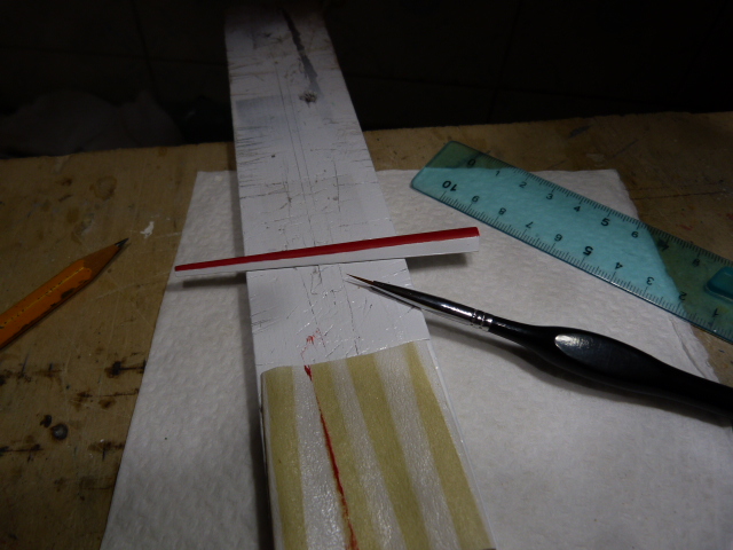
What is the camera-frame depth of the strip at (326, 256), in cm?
14.9
